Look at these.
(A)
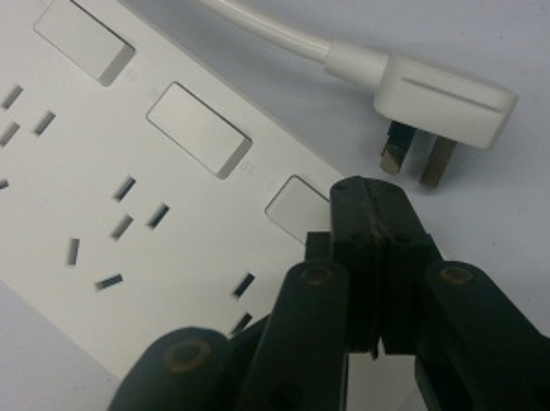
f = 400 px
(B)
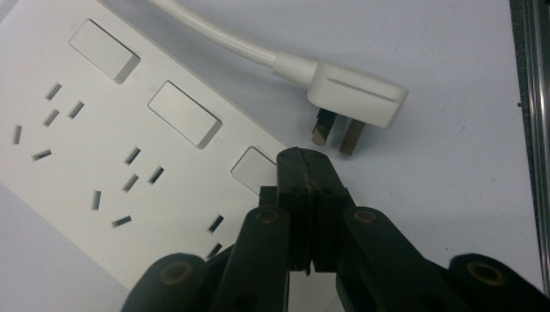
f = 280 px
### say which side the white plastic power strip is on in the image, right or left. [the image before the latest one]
left

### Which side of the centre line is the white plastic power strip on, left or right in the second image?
left

